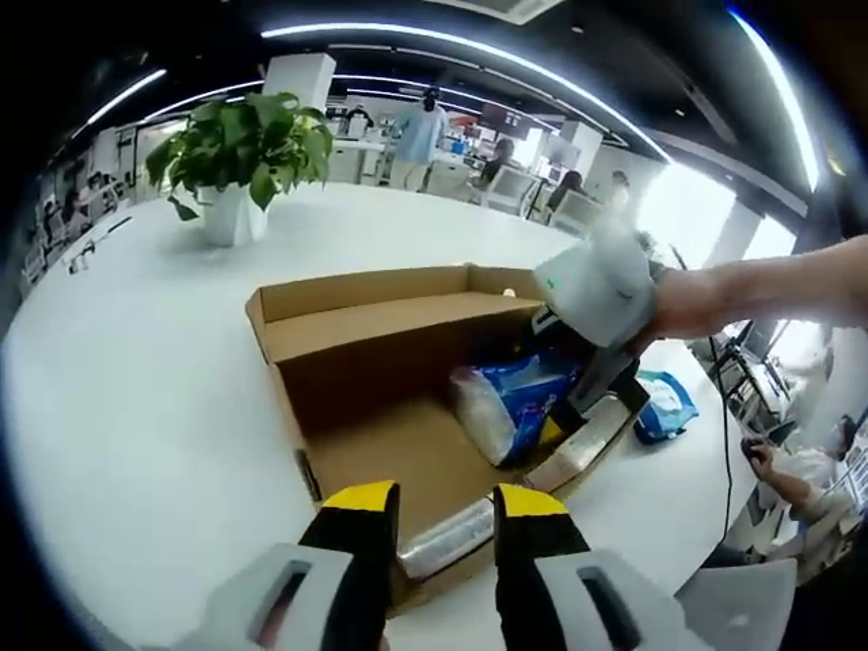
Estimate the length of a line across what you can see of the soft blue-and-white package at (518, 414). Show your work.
Real span ≈ 8.0 cm
Edges: (511, 364), (525, 453)
Span in the image = sqrt((525 - 511)^2 + (453 - 364)^2) = 90 px
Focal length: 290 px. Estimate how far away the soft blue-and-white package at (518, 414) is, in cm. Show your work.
Depth = focal length * real span / span in the image = 290 * 8.0 / 90 = 25.8 cm
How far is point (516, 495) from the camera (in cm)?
9.5
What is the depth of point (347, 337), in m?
0.194
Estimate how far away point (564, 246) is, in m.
0.909
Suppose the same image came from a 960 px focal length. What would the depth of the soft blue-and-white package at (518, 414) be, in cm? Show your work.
Depth = focal length * real span / span in the image = 960 * 8.0 / 90 = 85.3 cm
